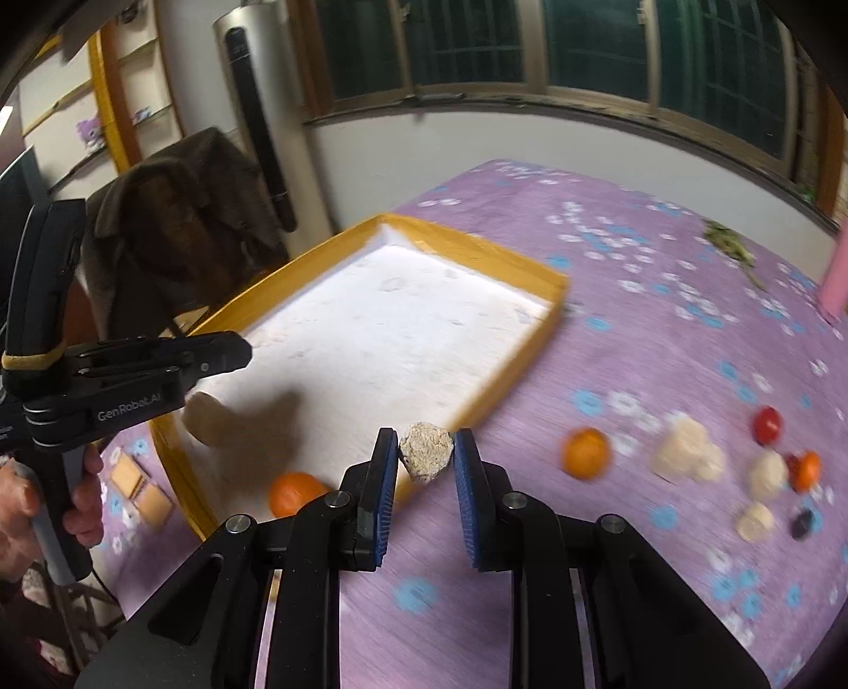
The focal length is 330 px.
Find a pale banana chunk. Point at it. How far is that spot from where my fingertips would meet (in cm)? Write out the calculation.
Where the fingertips would meet: pixel (423, 443), depth ≈ 12.9 cm
Pale banana chunk: pixel (427, 458), depth ≈ 11.6 cm
Forward = object depth - fingertip depth = 11.6 - 12.9 = -1.3 cm
Right of the fingertips ≈ 0.1 cm
Down from the fingertips ≈ 0.2 cm
Straight-line distance = √(forward² + right² + down²) = √((-1.3)² + 0.1² + 0.2²) = 1.3 cm
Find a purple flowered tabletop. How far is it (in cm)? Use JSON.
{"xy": [636, 371], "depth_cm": 21.9}
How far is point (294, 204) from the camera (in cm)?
164.6
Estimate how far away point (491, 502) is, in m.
0.07
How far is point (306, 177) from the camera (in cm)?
162.4
